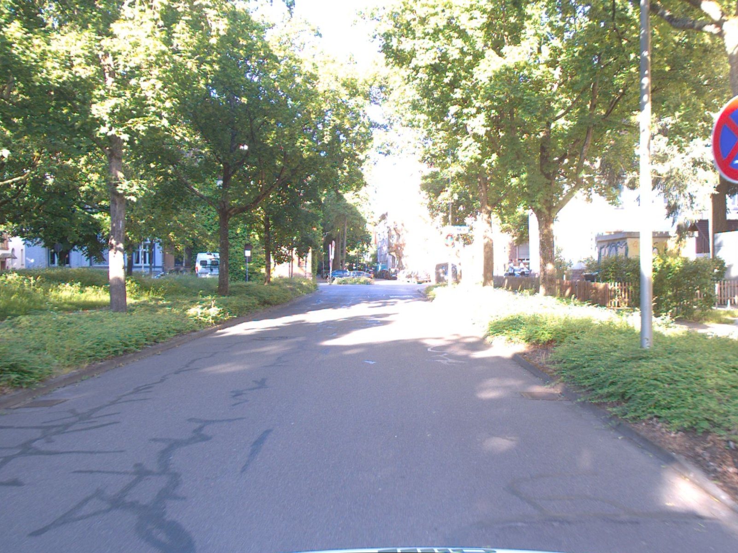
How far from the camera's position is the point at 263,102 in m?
24.0

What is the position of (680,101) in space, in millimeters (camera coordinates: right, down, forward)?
(6587, -3536, 15490)

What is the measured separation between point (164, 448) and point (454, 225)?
2996cm

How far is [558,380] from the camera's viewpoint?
1018 cm

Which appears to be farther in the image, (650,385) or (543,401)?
(543,401)

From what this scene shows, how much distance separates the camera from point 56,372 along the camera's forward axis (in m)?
10.9

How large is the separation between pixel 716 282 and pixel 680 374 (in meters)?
20.4

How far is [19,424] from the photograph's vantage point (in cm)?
833

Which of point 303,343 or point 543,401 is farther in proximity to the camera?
point 303,343

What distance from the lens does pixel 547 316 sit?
1520cm

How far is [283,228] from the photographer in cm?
3671

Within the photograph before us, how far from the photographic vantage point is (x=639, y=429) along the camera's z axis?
23.1ft

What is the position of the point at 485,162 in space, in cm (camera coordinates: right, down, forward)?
(291, -272, 1860)

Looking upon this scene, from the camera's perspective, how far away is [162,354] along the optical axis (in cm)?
1494

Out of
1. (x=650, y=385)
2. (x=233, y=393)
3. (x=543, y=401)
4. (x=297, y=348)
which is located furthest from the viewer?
(x=297, y=348)

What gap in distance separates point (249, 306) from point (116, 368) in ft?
44.4

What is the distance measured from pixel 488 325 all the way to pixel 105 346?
30.8ft

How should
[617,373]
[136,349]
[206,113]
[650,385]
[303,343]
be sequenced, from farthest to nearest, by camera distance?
[206,113] → [303,343] → [136,349] → [617,373] → [650,385]

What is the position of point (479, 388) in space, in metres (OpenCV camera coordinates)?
(1.49, 1.43, 9.94)

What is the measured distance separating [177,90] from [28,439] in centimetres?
1024

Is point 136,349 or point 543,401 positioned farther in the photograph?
point 136,349

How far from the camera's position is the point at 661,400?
7242 mm

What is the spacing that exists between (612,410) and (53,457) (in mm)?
5450
